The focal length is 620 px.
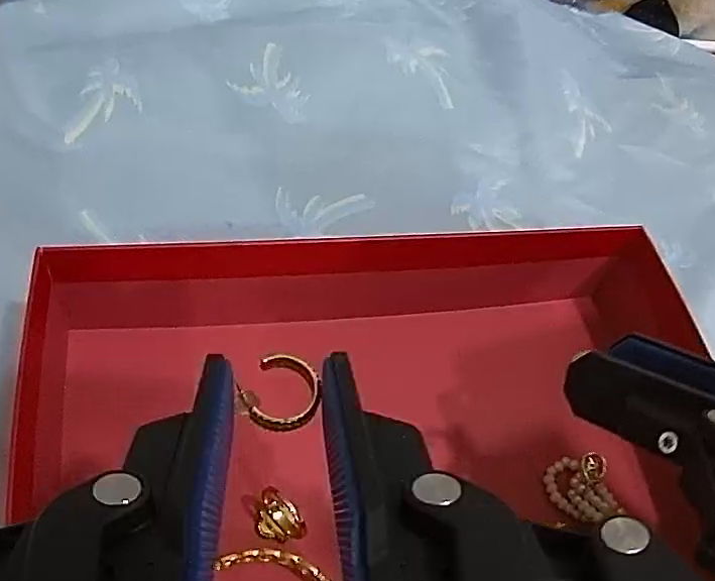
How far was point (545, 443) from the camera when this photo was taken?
0.236 metres

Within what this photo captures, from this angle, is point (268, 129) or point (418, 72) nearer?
point (268, 129)

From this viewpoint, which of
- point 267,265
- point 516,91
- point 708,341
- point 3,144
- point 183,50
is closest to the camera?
point 267,265

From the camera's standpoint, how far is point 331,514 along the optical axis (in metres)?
0.204

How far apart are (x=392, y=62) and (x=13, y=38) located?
0.713ft

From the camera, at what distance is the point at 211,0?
1.090 feet

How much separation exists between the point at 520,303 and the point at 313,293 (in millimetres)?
98

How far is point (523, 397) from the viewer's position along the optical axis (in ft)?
0.808

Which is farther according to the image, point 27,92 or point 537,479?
point 27,92

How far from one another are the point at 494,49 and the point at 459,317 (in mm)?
175

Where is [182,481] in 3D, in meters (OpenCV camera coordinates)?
(-0.025, 0.028, 0.085)

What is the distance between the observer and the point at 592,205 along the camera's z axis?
1.015 feet

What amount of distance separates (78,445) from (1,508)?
0.121 ft

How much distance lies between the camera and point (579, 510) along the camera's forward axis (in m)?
0.215

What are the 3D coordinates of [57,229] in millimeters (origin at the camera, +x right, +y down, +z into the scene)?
(-127, -24, 241)

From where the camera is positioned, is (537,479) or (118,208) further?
(118,208)

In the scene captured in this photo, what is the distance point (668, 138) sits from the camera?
342 mm

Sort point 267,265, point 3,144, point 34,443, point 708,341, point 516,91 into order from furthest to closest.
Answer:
point 516,91 → point 708,341 → point 3,144 → point 267,265 → point 34,443

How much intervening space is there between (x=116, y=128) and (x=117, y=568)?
0.246 metres

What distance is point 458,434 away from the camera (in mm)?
232

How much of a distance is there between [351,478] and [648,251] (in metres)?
0.205

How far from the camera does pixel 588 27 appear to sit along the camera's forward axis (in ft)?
1.267

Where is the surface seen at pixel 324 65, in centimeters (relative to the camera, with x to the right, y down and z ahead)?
(-1.6, -11.8, 31.2)
